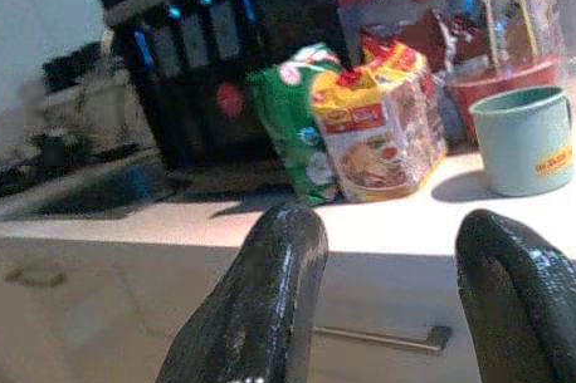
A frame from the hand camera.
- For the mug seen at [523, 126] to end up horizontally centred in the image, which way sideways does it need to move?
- left
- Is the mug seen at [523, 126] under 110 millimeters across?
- yes
